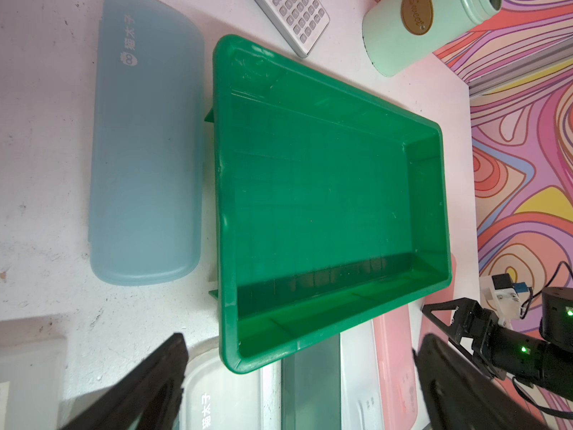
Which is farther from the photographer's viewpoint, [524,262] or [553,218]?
[524,262]

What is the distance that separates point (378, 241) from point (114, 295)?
0.325m

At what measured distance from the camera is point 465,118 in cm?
59.9

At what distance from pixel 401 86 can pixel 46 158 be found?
1.636 feet

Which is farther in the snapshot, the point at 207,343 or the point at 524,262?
the point at 524,262

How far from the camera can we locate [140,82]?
0.194m

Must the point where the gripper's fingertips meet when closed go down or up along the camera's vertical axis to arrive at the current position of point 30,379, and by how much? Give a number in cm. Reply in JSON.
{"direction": "down", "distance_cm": 4.1}

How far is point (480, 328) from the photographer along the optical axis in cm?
34.8

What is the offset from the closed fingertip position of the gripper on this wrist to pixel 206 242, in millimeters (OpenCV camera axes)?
(-80, -25, 137)

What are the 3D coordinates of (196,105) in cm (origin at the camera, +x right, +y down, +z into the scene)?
(-7.9, -9.0, 21.6)

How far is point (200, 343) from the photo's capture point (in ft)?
0.739

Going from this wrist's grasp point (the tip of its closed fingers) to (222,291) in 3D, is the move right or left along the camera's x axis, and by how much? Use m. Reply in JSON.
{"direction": "left", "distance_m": 0.052}

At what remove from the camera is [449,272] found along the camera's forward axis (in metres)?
0.369

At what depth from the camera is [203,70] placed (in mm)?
222

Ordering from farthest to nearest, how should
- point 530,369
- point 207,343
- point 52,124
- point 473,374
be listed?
point 530,369 → point 207,343 → point 52,124 → point 473,374

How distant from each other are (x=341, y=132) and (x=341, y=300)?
0.692ft

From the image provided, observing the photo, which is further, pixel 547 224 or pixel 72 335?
pixel 547 224

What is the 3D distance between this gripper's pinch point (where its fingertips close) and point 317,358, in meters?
0.202

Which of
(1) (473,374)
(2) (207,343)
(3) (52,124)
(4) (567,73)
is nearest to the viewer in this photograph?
(1) (473,374)

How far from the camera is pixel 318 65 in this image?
32.3 centimetres

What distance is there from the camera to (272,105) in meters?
0.272

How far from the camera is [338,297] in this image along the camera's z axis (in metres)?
0.297

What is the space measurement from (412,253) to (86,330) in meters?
0.432

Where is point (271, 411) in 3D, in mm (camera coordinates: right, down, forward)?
(-14, 196, 261)

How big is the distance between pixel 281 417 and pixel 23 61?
358mm

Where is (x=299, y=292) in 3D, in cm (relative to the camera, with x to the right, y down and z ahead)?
(1.7, 8.5, 28.2)

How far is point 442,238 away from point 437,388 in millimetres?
366
